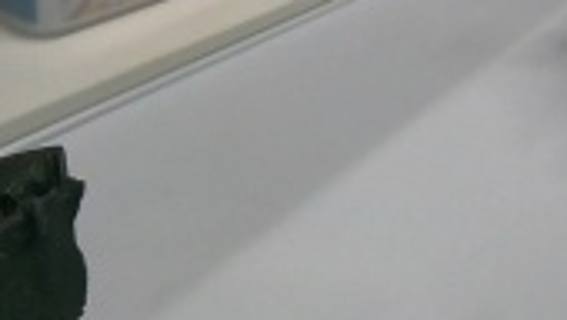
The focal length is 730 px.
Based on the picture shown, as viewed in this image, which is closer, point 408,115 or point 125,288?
point 125,288

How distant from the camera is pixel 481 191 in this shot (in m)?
0.28

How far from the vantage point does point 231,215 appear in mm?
253

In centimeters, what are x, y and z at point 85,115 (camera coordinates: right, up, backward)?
(-7.3, 1.7, -27.9)

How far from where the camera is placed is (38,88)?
0.895 ft

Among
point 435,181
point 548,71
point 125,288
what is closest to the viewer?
point 125,288

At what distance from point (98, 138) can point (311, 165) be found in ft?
0.26

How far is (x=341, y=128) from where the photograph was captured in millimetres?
302

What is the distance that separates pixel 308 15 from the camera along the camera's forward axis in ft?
1.21

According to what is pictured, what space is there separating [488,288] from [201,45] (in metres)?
0.16

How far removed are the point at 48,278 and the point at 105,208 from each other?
0.536ft

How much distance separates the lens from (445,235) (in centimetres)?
26.0

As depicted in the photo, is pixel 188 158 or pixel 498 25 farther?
pixel 498 25

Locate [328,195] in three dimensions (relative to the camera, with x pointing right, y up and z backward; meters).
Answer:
(0.017, -0.013, -0.267)

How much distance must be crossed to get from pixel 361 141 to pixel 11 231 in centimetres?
22.7

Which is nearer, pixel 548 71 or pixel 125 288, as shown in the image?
pixel 125 288

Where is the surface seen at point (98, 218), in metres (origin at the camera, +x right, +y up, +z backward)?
(-0.059, -0.019, -0.242)

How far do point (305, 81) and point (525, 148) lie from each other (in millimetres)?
102

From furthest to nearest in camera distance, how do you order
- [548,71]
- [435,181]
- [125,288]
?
[548,71] → [435,181] → [125,288]

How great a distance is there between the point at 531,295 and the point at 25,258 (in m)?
0.20

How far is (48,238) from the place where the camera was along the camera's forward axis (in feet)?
0.28

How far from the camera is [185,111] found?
0.29 metres

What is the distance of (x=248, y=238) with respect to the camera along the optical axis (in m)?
0.24
